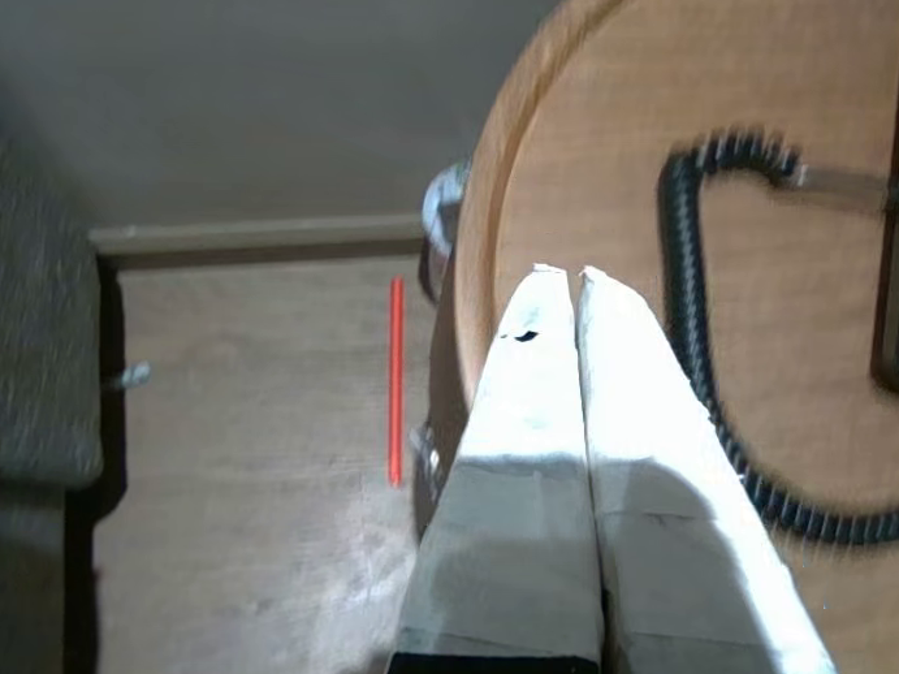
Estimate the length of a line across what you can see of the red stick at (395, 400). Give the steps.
True size ≈ 23.8 cm
Opposite edges: (395, 277), (395, 485)
Apparent size = 485 - 277 = 208 px
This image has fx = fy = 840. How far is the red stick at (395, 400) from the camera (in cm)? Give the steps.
Distance = focal length × true size / apparent size = 840 × 23.8 / 208 = 96.1 cm
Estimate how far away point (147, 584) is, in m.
0.813
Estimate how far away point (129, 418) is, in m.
0.855
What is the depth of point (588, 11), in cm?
34.9
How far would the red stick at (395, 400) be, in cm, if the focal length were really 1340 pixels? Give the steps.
Distance = focal length × true size / apparent size = 1340 × 23.8 / 208 = 153.3 cm
